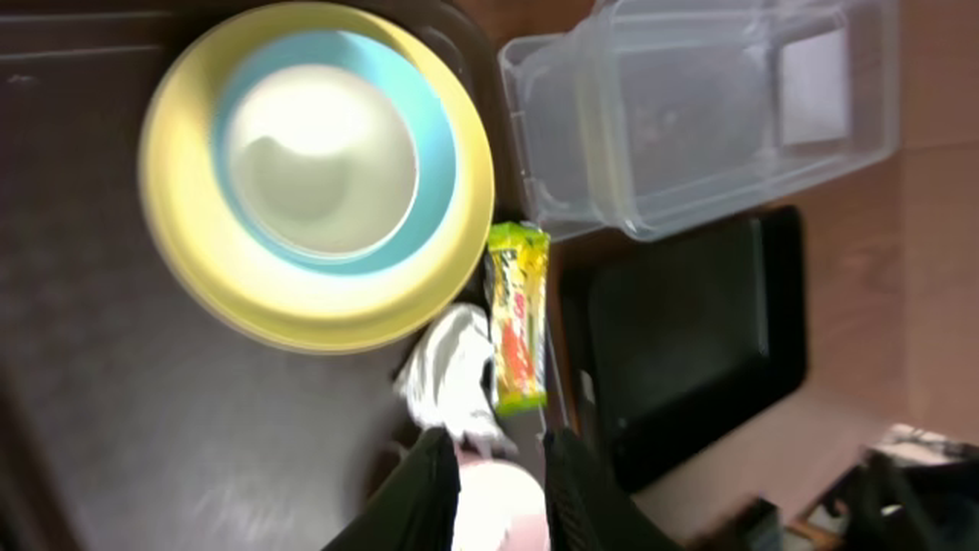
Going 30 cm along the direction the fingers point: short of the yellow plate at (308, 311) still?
No.

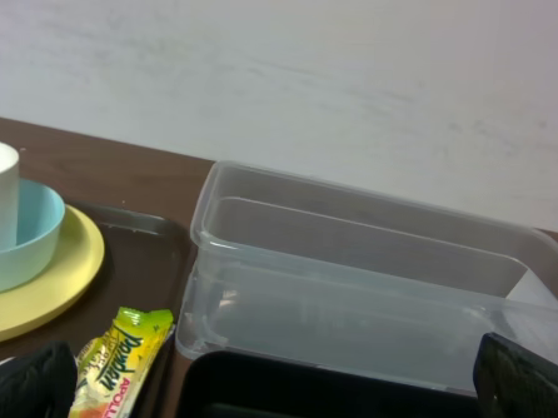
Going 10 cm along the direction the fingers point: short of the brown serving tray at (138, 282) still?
Yes.

